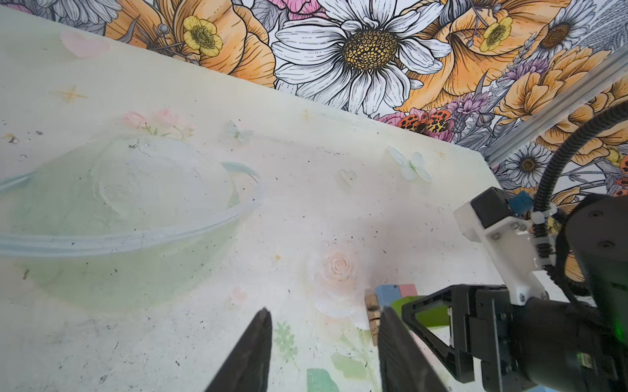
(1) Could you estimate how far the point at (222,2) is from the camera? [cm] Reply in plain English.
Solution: I'd estimate 38.5 cm.
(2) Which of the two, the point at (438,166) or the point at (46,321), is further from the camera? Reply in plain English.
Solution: I'd go with the point at (438,166).
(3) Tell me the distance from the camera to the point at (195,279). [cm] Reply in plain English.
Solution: Depth: 28.7 cm.
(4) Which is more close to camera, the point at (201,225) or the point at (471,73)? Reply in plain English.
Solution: It's the point at (201,225).
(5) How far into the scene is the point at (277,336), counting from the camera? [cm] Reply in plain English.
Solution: 29.2 cm from the camera.
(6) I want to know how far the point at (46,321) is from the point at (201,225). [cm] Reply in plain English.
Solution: approx 13.4 cm
